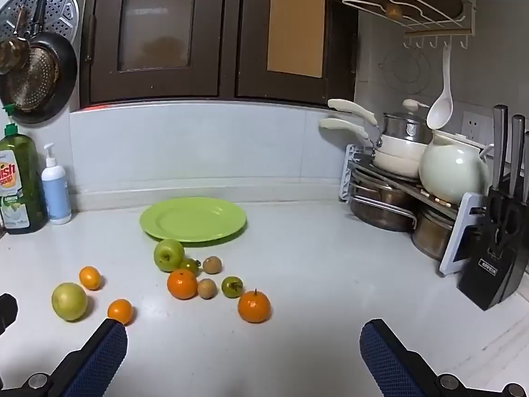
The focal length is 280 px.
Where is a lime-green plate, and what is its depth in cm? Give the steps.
Position in the image: (184, 219)
Edges: (139, 220), (246, 220)
Span in pixels = 246 - 139 = 107 px
Physical span ≈ 22.3 cm
Distance from the camera = focal length · physical span / span in pixels = 280 · 22.3 / 107 = 58.4 cm
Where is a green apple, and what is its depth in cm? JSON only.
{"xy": [169, 250], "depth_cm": 41.8}
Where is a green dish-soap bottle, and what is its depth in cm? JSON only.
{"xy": [16, 176], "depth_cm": 45.3}
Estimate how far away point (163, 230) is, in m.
0.538
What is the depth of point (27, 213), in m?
0.498
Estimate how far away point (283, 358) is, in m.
0.298
